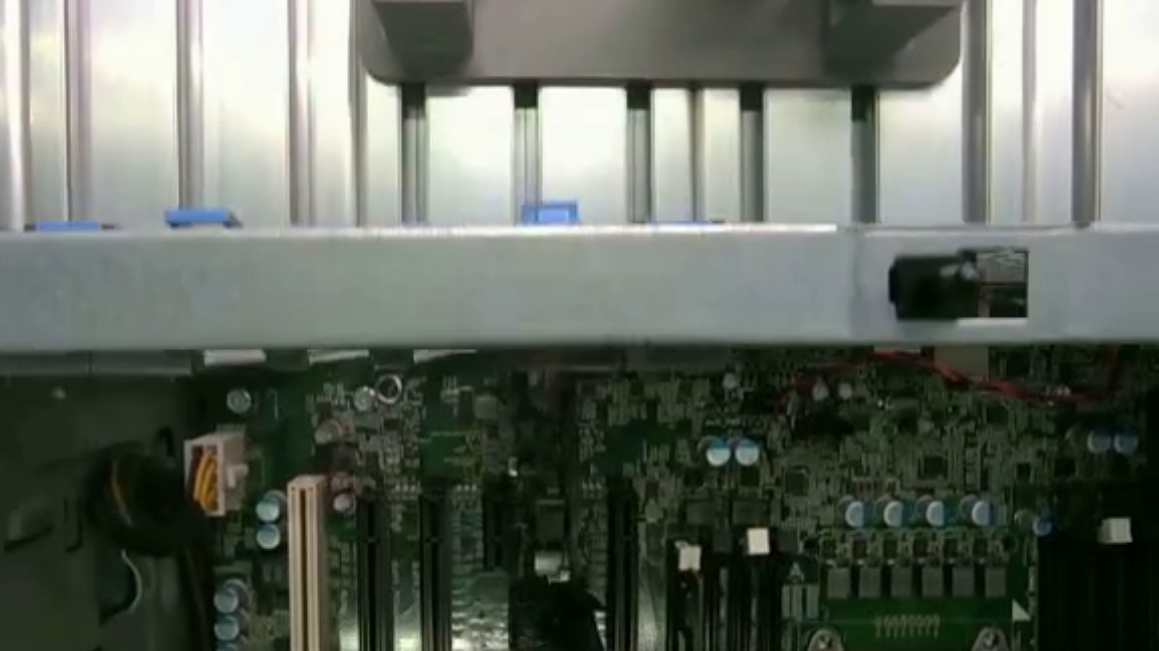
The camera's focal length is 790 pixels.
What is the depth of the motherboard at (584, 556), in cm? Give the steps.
Real span ≈ 27.5 cm
Opposite edges: (213, 556), (1039, 556)
Span in the image = 1039 − 213 = 826 px
Distance from the camera = focal length × real span / span in the image = 790 × 27.5 / 826 = 26.3 cm
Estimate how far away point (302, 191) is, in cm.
27.8
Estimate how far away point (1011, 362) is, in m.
0.26
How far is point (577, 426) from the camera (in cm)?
26.2
